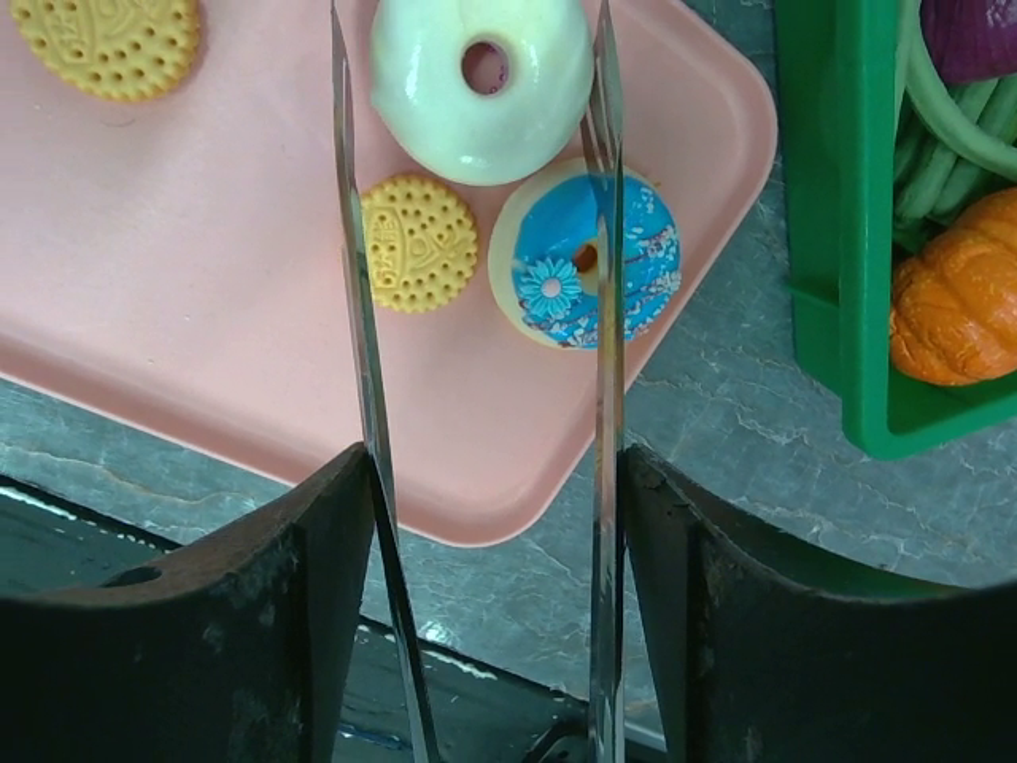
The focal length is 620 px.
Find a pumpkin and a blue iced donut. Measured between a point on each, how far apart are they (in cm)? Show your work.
Pumpkin: pixel (955, 293), depth ≈ 20.9 cm
Blue iced donut: pixel (542, 253), depth ≈ 20.6 cm
Difference across the image ≈ 14.1 cm
Depth difference = 20.9 - 20.6 = 0.3 cm
Straight-line distance = √(difference across the image² + depth difference²) = √(14.1² + 0.3²) = 14.1 cm
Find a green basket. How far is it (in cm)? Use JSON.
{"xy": [835, 43], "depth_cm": 19.5}
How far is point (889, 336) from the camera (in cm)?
21.5
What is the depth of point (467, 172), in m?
0.195
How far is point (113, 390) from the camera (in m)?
0.224
